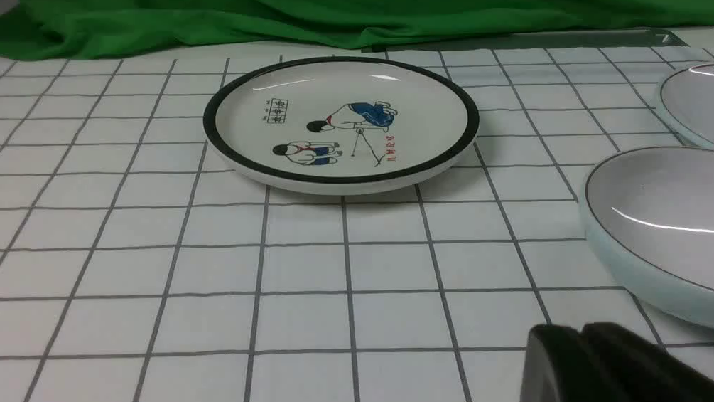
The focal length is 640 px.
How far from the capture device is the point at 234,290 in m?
0.331

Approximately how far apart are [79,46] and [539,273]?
462 millimetres

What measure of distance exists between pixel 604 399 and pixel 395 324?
0.223 m

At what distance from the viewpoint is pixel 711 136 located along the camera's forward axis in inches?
17.92

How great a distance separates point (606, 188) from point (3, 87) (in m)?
0.479

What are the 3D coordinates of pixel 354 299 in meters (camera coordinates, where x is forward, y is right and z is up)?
(0.327, -0.001, -0.050)

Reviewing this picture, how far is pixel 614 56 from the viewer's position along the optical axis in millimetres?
591

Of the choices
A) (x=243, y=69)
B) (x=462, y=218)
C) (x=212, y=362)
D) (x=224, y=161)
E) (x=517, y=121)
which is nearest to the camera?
(x=212, y=362)

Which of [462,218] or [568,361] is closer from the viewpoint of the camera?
[568,361]

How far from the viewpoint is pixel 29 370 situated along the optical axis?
286 millimetres

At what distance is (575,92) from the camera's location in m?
0.530

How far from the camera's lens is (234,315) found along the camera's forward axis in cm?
31.6

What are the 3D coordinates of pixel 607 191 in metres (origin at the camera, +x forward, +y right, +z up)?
(0.381, 0.145, 0.006)

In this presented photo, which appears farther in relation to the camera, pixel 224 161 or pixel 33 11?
pixel 33 11

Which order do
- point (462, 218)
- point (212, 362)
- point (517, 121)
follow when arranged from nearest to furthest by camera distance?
1. point (212, 362)
2. point (462, 218)
3. point (517, 121)

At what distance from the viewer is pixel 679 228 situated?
0.378m

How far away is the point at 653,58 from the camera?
58.4cm

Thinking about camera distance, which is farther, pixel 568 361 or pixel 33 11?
pixel 33 11

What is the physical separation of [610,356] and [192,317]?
0.808 ft

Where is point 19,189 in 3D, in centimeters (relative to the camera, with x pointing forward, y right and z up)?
(40.7, -21.8, 0.7)

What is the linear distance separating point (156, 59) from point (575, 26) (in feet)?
1.312

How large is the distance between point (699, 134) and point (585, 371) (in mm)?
395

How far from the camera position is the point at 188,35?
1.992 feet
